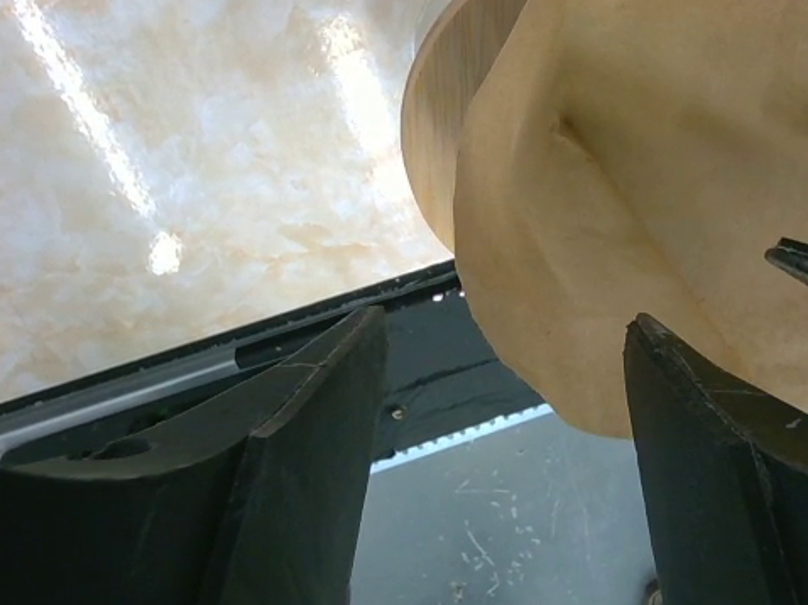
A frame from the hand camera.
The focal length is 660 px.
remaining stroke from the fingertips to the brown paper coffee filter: 4.7 cm
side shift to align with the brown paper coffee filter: right 5.1 cm
